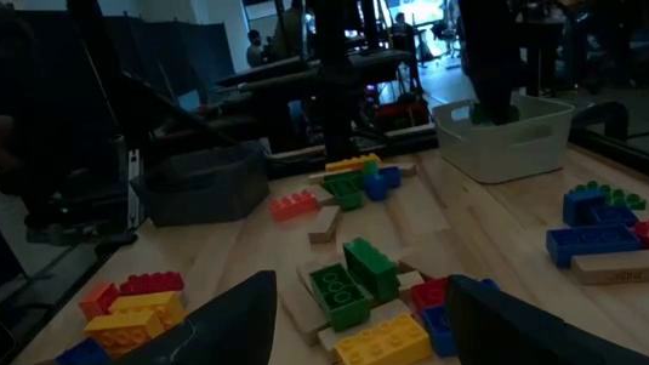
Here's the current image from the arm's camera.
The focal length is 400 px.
Would the centre of the photo get closer to the blue block seen at (434, 314) if the blue block seen at (434, 314) were nudged slightly rightward?
=> No
To stack the blue block seen at (434, 314) on top of the small blue brick seen at (607, 214), which way across the picture must the blue block seen at (434, 314) be moved, left or right?
=> Right
Suppose a hand passes sideways just in front of the lens, blocking the green brick seen at (342, 302) earlier than the small blue brick seen at (607, 214). From which side, left or right, did it enter?
=> Left
